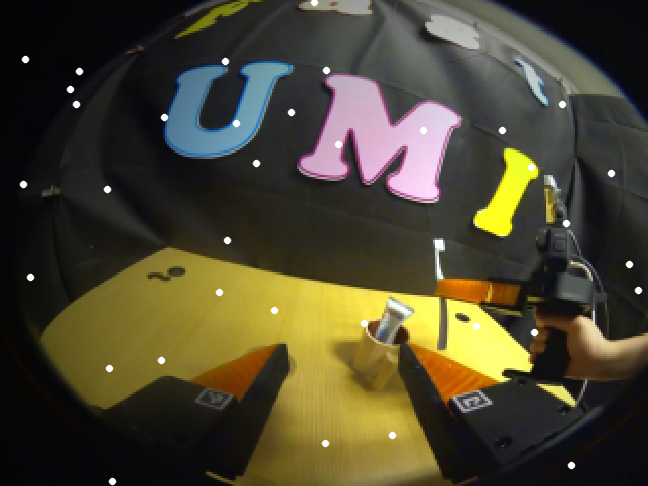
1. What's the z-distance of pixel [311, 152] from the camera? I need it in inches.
18.4
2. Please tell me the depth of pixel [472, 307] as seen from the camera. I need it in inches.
23.3
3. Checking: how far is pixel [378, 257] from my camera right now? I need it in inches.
23.2
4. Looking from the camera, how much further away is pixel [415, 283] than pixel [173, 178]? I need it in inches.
5.3
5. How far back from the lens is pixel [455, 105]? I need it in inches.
15.6
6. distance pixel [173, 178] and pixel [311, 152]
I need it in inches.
15.1
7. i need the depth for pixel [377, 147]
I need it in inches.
18.0
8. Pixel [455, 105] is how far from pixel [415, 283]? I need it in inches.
23.5
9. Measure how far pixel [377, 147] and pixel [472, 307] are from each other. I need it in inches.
25.0
